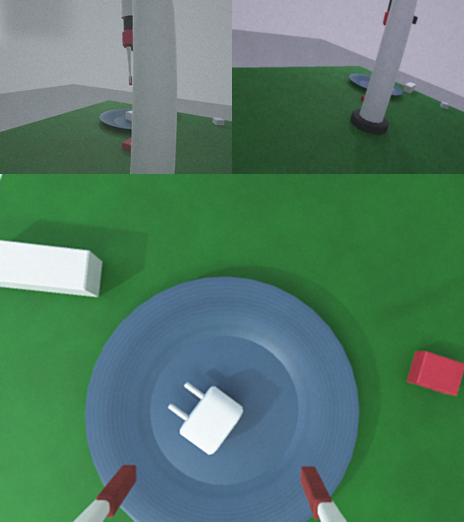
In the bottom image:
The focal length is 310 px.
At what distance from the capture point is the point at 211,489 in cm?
23.8

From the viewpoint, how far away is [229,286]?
0.231 meters

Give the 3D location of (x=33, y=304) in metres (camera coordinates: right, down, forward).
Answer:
(-0.149, -0.033, 0.236)

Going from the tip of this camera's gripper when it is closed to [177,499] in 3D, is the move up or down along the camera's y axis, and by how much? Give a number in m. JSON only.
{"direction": "down", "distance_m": 0.058}

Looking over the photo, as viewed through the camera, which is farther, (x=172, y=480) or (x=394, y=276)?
(x=394, y=276)

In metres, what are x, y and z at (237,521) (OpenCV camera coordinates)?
(0.004, 0.128, 0.232)

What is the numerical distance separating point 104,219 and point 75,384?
0.127m

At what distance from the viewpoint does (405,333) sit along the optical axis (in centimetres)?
25.6

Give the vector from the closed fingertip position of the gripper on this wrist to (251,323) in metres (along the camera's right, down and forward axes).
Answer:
(0.021, -0.072, 0.105)

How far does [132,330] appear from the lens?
0.227 metres

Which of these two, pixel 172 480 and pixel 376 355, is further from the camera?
pixel 376 355

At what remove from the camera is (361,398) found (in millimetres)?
252

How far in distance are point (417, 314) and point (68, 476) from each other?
302 millimetres

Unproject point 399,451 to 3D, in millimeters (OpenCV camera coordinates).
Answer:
(136, 84, 254)

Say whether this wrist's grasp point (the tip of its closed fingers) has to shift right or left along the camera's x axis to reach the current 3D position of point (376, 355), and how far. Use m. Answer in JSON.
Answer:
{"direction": "right", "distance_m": 0.123}

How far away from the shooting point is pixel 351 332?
0.253 m

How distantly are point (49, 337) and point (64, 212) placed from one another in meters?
0.096

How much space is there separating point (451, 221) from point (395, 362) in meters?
0.126

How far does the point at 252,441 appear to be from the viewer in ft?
0.793

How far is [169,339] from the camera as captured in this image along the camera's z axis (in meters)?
0.234

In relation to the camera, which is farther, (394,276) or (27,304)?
(394,276)

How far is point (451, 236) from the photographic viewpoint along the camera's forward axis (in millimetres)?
260

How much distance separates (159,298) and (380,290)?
176 millimetres

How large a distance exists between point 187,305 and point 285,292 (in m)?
0.073

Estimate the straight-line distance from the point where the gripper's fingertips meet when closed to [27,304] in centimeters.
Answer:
19.9
